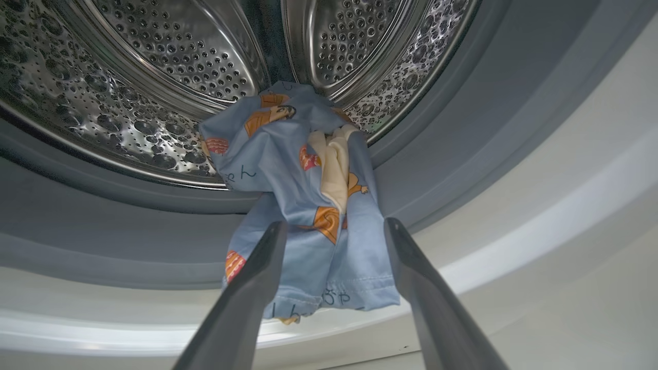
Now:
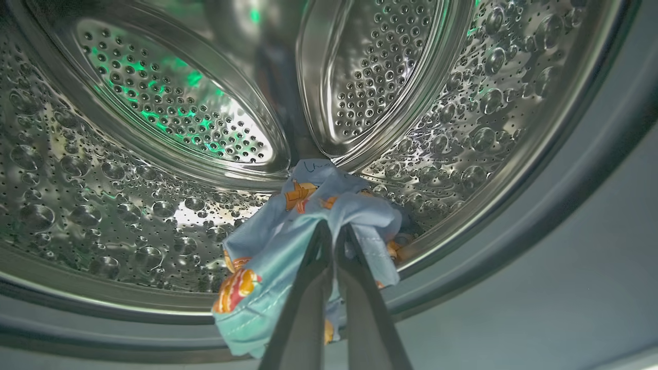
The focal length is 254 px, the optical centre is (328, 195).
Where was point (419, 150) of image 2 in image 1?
[392, 90]
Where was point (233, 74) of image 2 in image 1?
[221, 1]
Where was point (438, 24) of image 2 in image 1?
out of view
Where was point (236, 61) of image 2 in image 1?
out of view
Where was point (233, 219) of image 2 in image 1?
hidden
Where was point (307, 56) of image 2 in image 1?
out of view
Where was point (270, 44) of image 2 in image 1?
out of view
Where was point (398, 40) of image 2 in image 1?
out of view
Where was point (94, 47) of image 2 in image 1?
out of view
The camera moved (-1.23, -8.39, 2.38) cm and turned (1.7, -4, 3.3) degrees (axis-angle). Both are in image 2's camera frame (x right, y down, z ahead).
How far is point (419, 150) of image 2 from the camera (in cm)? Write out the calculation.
Same point in image 1: (392, 90)
Lens distortion: small
Corrected for the turn = (392, 90) rotated by (-1.7, 4, -3.3) degrees = (404, 93)
Shift in y = 93 - 150 = -57 px
Pixels from centre = 93 - 195 = -102 px
Depth = (focal length × move down - pixels from centre × move ahead) / shift = (254 × (-8.39) - (-102) × 2.38) / (-57) = (-2131.06 - (-242.76)) / (-57) = -1888.3 / (-57) = 33.1 cm
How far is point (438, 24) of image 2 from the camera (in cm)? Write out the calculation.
Same point in image 1: out of view, so can't triangulate
Depth by eye ≈ 30.7 cm
